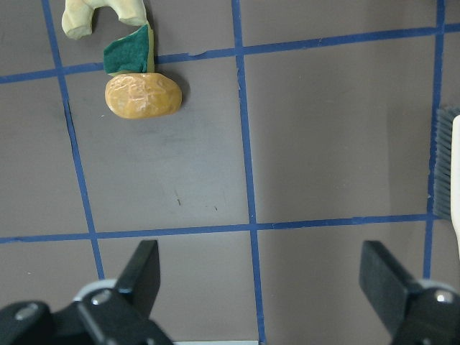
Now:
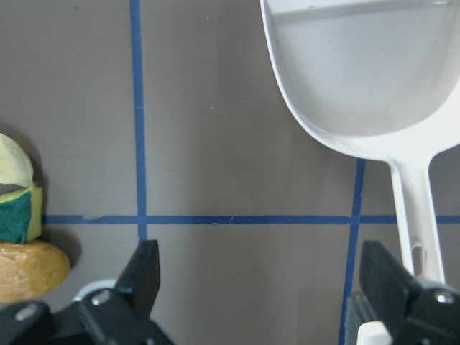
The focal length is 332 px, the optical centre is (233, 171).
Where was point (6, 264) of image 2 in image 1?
[137, 81]
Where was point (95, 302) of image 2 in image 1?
on the gripper
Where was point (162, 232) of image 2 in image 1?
[258, 62]
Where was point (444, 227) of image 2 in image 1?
out of view
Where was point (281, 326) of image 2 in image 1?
[373, 143]
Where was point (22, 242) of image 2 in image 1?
[144, 71]
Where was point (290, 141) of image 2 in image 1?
out of view
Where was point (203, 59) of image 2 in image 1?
out of view
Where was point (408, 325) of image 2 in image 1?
on the gripper
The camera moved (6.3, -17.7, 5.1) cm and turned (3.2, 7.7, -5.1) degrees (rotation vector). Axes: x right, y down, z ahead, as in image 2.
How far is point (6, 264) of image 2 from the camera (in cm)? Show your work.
In image 1: (137, 81)
Lens distortion: small
Without the rotation = (137, 81) rotated by (-3.2, -7.7, 5.1) degrees = (96, 86)
Shift in y = 86 − 264 = -178 px
Pixels from centre = 86 − 171 = -85 px
Depth = (focal length × move down − pixels from centre × move ahead) ÷ shift = (332 × (-17.7) − (-85) × 5.1) ÷ (-178) = (-5876.4 − (-433.5)) ÷ (-178) = -5442.9 ÷ (-178) = 30.6 cm
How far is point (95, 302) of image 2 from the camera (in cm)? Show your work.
In image 1: it moves with the camera, so can't triangulate
Depth by eye ≈ 9.3 cm
